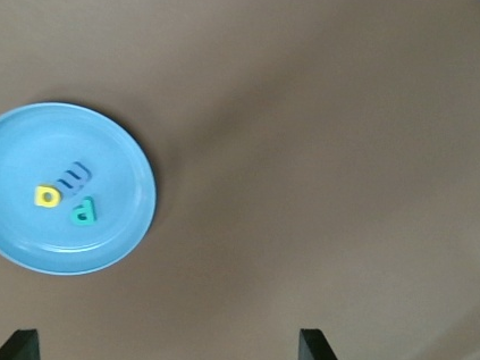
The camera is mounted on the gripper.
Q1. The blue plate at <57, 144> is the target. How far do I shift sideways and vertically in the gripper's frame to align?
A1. 0.139m to the left and 0.064m up

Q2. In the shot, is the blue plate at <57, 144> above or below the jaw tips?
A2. above

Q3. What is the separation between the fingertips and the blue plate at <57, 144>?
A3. 0.342m

